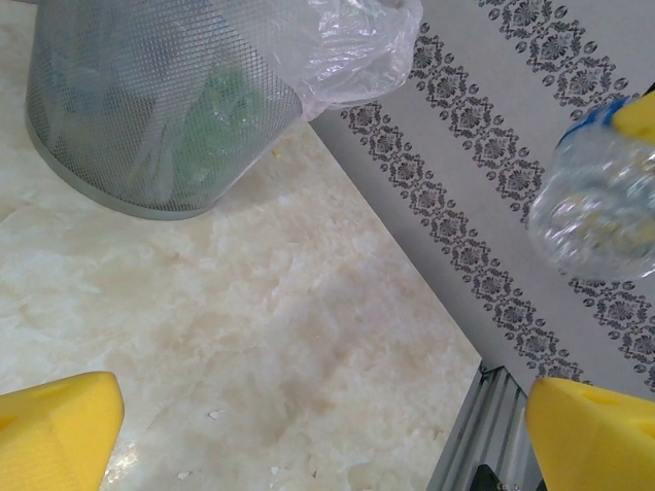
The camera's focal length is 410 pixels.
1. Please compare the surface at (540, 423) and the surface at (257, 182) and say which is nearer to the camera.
the surface at (540, 423)
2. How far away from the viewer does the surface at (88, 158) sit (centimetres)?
34.0 cm
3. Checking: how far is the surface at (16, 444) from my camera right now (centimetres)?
6.3 cm
